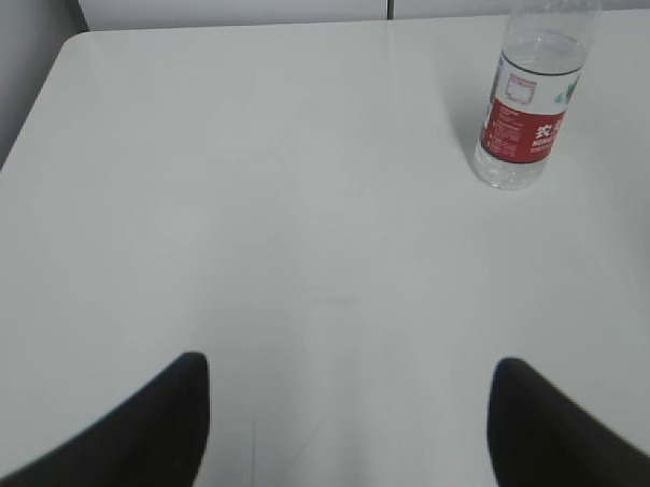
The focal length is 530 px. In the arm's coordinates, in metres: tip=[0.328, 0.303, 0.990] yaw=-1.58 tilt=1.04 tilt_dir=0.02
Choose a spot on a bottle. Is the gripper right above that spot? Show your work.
Bottle: pixel (549, 34)
Where the gripper would land: below the picture
Offset right in the picture ≈ 0.133 m
Offset up in the picture ≈ 0.295 m
Picture right, in the arm's axes = (cos(yaw), sin(yaw)) = (cos(-1.58), sin(-1.58)) = (-0.009, -1.000)
Picture up, in the arm's axes = (-sin(yaw), cos(yaw)) = (1.000, -0.009)
Move = offset right * picture right + offset up * picture up = 0.133 * (-0.009, -1.000) + 0.295 * (1.000, -0.009) = (0.294, -0.136) m
New position = tip + move = (0.328, 0.303) + (0.294, -0.136) = (0.622, 0.167) m
Distance to move = sqrt(0.294^2 + (-0.136)^2) = 0.324 m
Lined up (within 0.02 m)? 0.324 >= 0.02, so no
